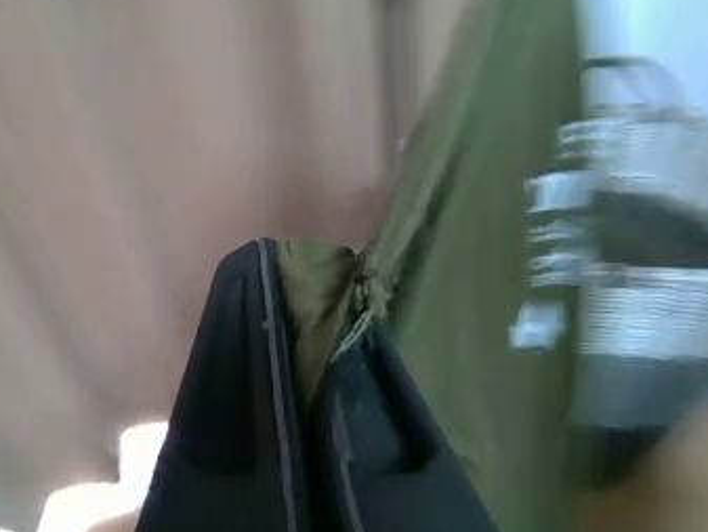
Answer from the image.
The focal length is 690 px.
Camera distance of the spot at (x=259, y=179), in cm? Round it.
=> 96 cm
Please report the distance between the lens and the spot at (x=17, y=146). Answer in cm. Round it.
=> 68 cm
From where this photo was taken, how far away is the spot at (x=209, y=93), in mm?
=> 832 mm
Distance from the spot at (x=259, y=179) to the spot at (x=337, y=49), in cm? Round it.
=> 21 cm
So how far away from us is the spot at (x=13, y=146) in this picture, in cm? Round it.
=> 68 cm
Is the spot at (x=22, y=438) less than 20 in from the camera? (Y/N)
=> N
